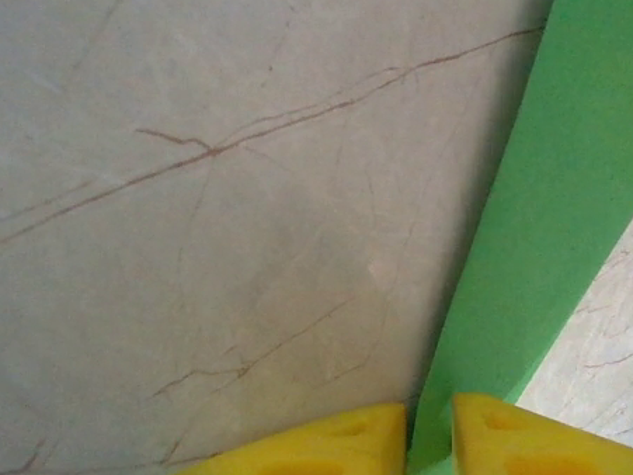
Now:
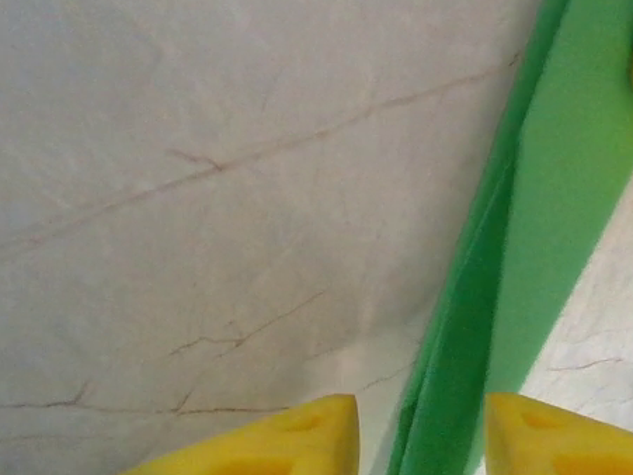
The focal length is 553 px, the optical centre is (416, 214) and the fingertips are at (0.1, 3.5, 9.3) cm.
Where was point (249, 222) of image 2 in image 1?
[253, 221]
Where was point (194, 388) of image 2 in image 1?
[186, 432]
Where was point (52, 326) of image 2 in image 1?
out of view
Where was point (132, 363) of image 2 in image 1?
[102, 411]
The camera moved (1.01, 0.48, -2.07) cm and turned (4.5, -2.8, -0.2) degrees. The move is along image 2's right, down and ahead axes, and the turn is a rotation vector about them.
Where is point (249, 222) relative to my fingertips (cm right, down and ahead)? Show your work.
Same point in image 1: (253, 221)
Lens distortion: small
Corrected for the turn = (253, 221) rotated by (-4.5, 2.8, 0.2) degrees = (281, 264)
Parallax in y = 264 - 222 = 42 px
Pixels from centre = 264 - 214 = 50 px
Depth = (focal length × move down - pixels from centre × move ahead) / parallax = (553 × 0.48 - 50 × (-2.07)) / 42 = (265.44 - (-103.5)) / 42 = 368.94 / 42 = 8.8 cm
Right of the camera = (x - centre x) × depth / focal length = (249 - 416) × 8.8 / 553 = -2.7 cm
Down from the camera = (y - centre y) × depth / focal length = (222 - 214) × 8.8 / 553 = 0.1 cm
Offset = (right, down, depth) - fingertips = (-2.7, 0.1, 8.8) - (0.1, 3.5, 9.3) = (-2.8, -3.4, -0.5) cm
Between the fingers? no
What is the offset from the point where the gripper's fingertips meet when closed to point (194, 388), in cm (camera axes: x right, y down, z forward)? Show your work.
Same point in image 1: (186, 432)
Lens distortion: small
Corrected for the turn = (186, 432) rotated by (-4.5, 2.8, 0.2) degrees = (209, 478)
Parallax in y = 478 - 388 = 90 px
Pixels from centre = 478 - 214 = 264 px
Depth = (focal length × move down - pixels from centre × move ahead) / parallax = (553 × 0.48 - 264 × (-2.07)) / 90 = (265.44 - (-546.48)) / 90 = 811.92 / 90 = 9.0 cm
Right of the camera = (x - centre x) × depth / focal length = (194 - 416) × 9.0 / 553 = -3.6 cm
Down from the camera = (y - centre y) × depth / focal length = (388 - 214) × 9.0 / 553 = 2.8 cm
Offset = (right, down, depth) - fingertips = (-3.6, 2.8, 9.0) - (0.1, 3.5, 9.3) = (-3.7, -0.7, -0.3) cm
Between the fingers? maybe
